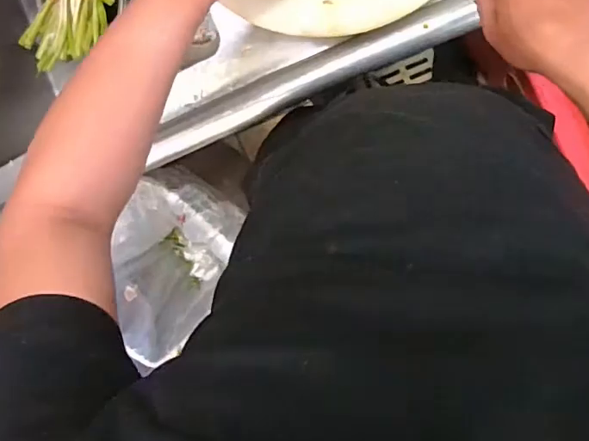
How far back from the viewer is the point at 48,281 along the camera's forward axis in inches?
11.39

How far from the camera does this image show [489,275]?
0.244 meters

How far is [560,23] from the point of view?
329 millimetres

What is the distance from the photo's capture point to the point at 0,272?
1.009 feet

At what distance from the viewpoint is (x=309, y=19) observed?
0.537 m

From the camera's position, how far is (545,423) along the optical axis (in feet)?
0.589

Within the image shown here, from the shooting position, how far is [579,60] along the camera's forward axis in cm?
32.5

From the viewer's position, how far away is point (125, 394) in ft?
0.777
